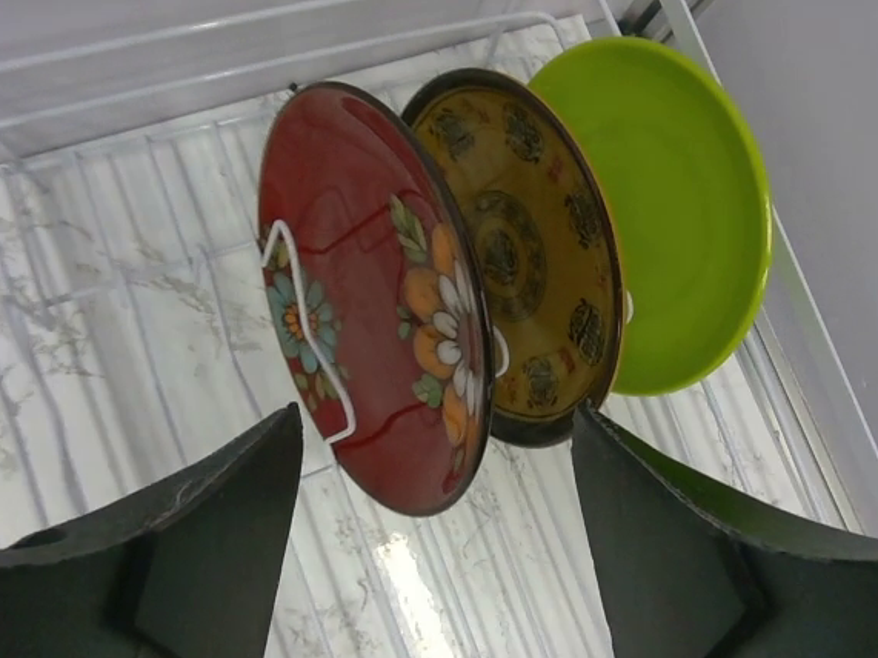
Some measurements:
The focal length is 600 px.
In this photo, would you say the small glossy lime-green round plate located at (666, 142) is down or up from the red patterned plate located at (395, 308)?
up
Toward which side of the frame must the small glossy lime-green round plate located at (666, 142) be moved to get to the red patterned plate located at (395, 308)? Say left or right.
left
To put the red patterned plate located at (395, 308) where the yellow patterned plate located at (535, 219) is, should it go right or left in the photo?
right
Does a forward move of 41 mm take the gripper's fingertips past the yellow patterned plate located at (535, 219)?
no
Advancing 130 mm: do the gripper fingertips pass the red patterned plate located at (395, 308)?
yes
If the gripper moves 200 mm forward, will its fingertips undershoot the small glossy lime-green round plate located at (666, 142)?
no
